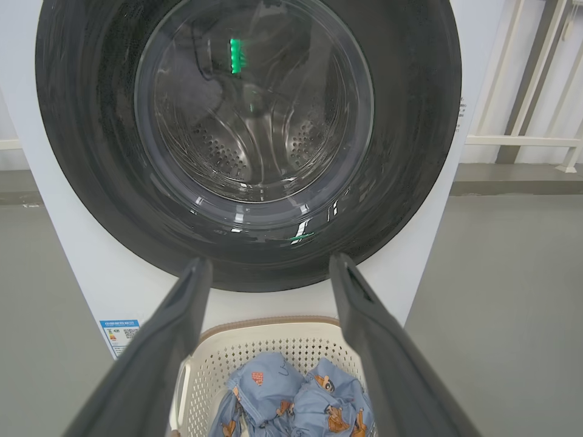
The front-to-back separation from pixel (294, 59) back to pixel (387, 235) is 6.6cm.
Between pixel (233, 73) and pixel (44, 125), the distance is 21.9cm.
Along the camera's viewing axis, pixel (44, 125) is 30.3cm out.
The distance between the lens and pixel (51, 247) is 86.3cm.
